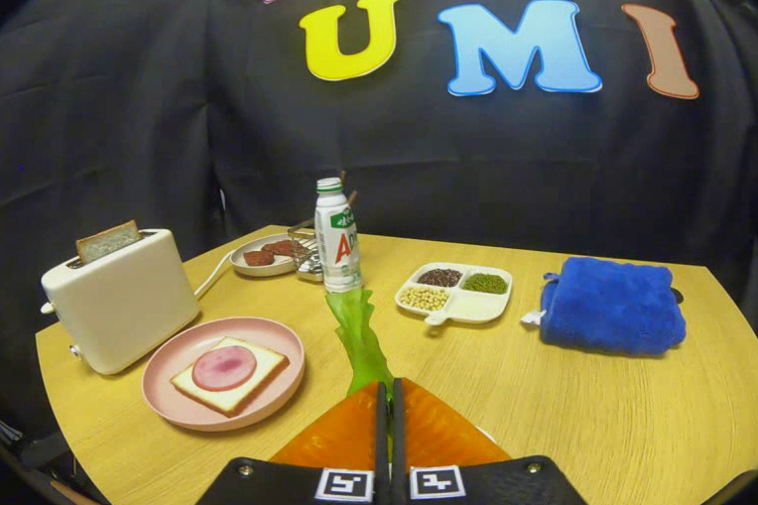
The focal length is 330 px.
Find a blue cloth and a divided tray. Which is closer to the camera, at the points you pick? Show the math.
Blue cloth: pixel (612, 306), depth ≈ 31.7 cm
Divided tray: pixel (455, 292), depth ≈ 48.0 cm
Compare the depths: 31.7 < 48.0
Closer to the camera: blue cloth
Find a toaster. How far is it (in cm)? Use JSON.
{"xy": [123, 300], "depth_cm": 32.5}
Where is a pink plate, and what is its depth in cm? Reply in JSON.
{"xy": [171, 396], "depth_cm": 27.2}
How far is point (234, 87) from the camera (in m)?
0.860
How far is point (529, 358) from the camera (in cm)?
33.4
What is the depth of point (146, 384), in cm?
26.1
